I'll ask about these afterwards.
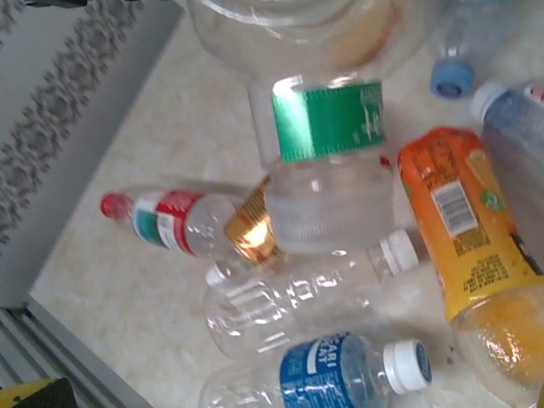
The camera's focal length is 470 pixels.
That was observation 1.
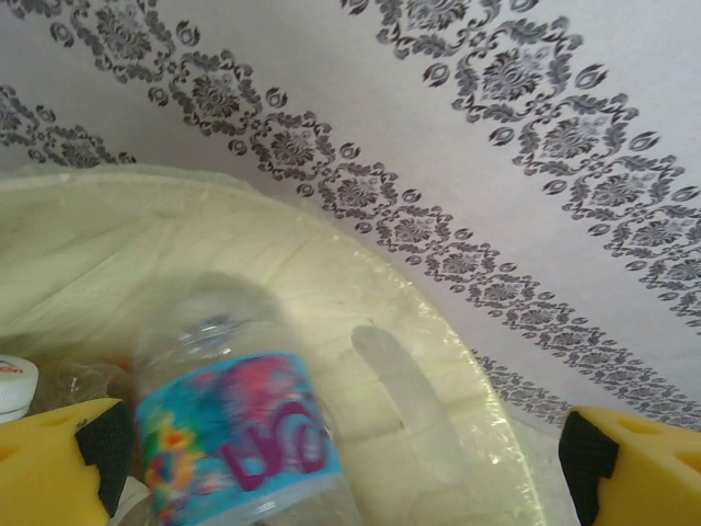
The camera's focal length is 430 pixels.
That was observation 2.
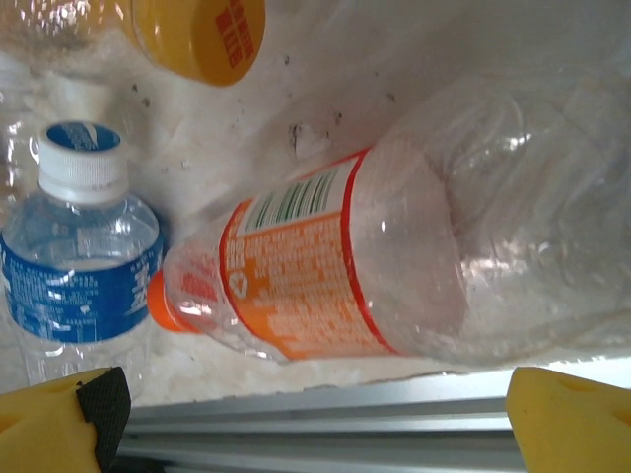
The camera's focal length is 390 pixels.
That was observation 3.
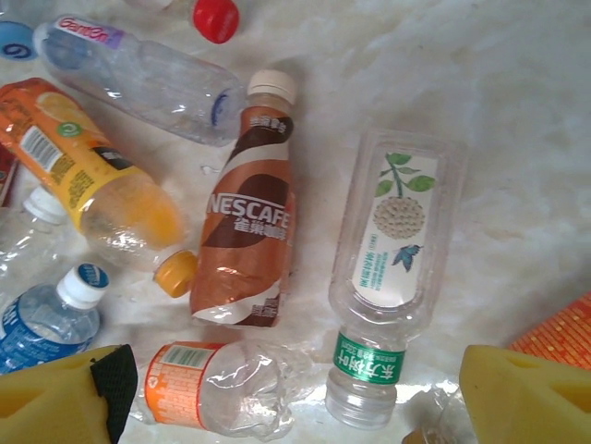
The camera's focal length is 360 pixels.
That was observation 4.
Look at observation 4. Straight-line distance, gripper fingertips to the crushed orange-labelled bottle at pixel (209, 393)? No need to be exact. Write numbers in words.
Fourteen centimetres

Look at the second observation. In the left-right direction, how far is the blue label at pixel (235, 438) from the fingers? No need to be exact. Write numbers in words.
Left four centimetres

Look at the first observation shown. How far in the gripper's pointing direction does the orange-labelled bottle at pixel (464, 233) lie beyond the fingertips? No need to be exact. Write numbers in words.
Eighteen centimetres

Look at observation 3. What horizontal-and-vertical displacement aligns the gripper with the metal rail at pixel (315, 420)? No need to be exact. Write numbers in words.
Left zero centimetres and down ten centimetres

